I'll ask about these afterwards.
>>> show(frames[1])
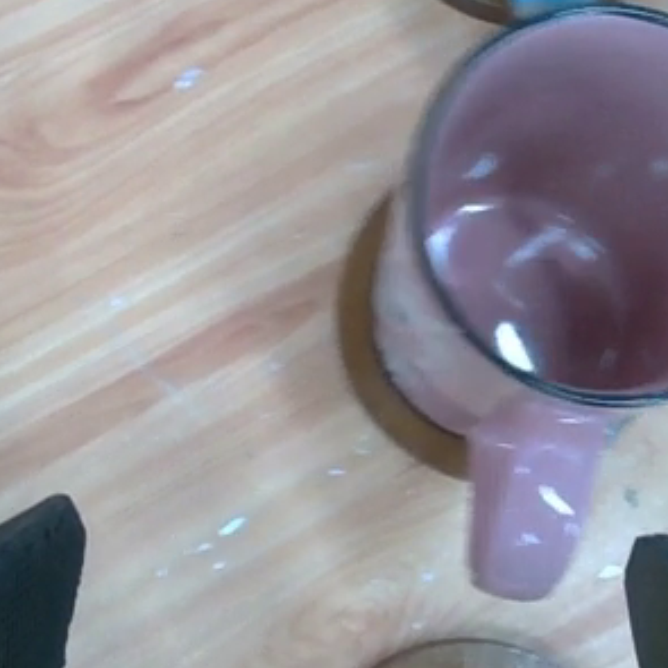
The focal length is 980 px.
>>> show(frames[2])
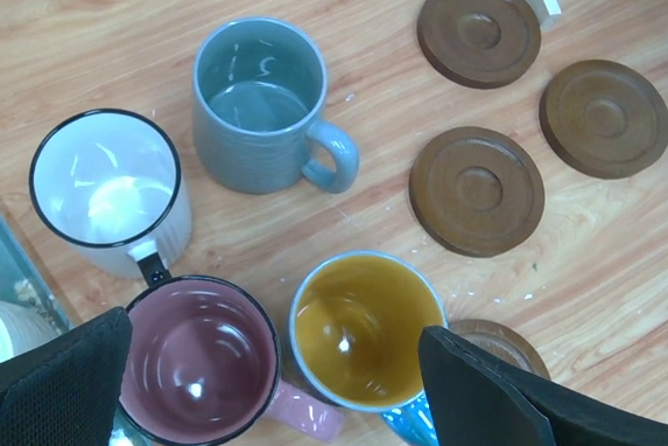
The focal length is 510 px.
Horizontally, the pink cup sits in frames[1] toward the right.
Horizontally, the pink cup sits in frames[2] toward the left.
